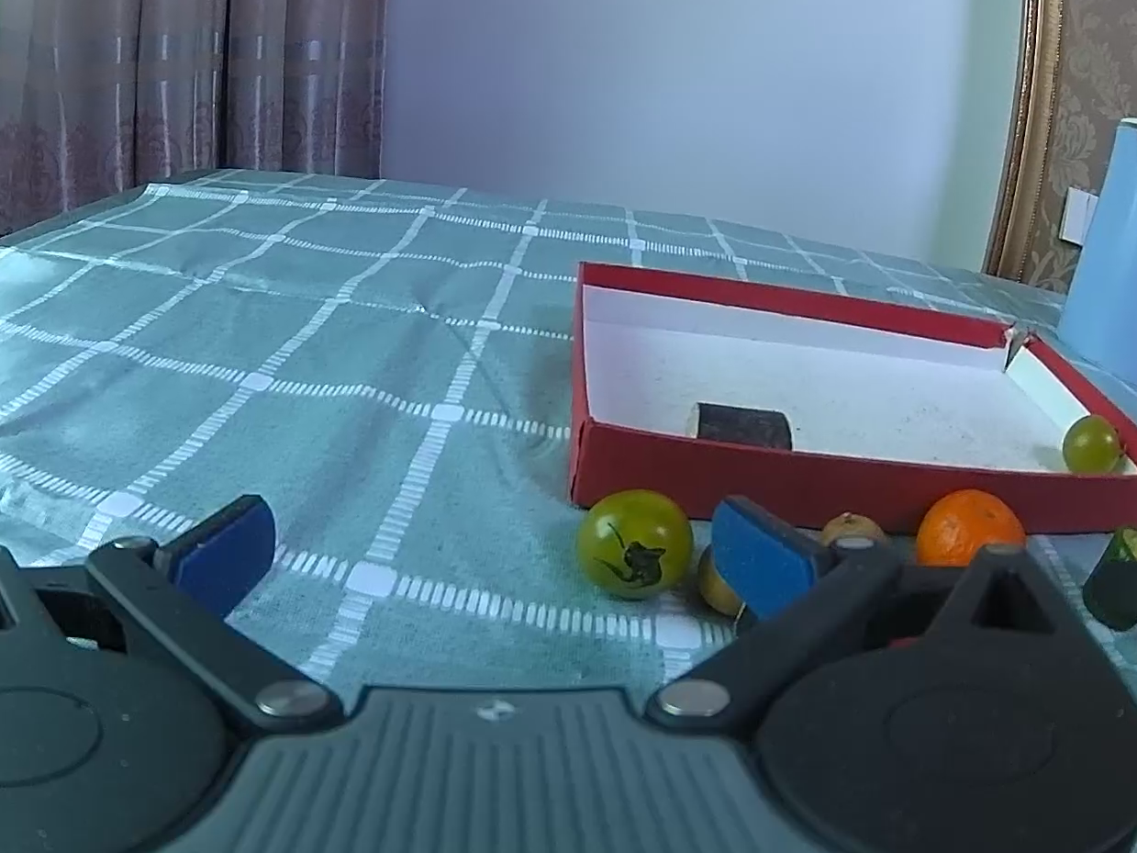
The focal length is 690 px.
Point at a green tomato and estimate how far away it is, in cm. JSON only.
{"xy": [633, 540], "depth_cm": 17.7}
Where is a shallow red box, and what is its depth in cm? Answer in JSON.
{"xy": [904, 403], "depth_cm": 32.0}
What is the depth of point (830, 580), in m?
0.082
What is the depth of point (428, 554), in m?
0.199
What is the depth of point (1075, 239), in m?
0.811
